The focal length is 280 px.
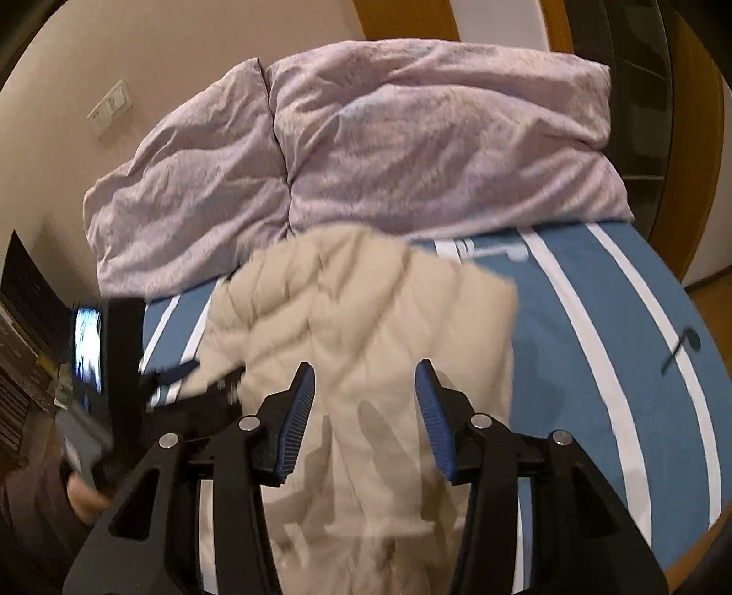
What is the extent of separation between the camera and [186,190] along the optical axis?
0.39m

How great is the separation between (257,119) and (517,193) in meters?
0.41

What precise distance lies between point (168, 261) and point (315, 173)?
0.36m

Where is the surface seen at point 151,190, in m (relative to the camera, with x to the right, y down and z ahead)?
(-0.402, -0.204, 0.390)

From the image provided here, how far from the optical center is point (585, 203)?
315 millimetres

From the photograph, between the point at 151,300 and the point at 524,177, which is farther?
the point at 151,300

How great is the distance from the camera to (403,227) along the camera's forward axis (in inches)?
15.62

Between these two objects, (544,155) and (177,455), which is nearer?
(177,455)

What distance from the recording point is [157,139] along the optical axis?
13.51 inches

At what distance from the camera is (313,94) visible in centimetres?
31.0

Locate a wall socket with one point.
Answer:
(109, 107)

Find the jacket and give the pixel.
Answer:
(366,320)

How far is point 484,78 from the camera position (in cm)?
26.5

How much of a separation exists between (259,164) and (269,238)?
12.7cm

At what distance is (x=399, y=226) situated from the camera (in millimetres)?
397

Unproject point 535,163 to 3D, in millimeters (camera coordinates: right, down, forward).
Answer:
(229, -181, 296)

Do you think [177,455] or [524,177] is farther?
[524,177]

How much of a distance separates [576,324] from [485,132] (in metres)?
0.25

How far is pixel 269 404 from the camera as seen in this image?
85mm
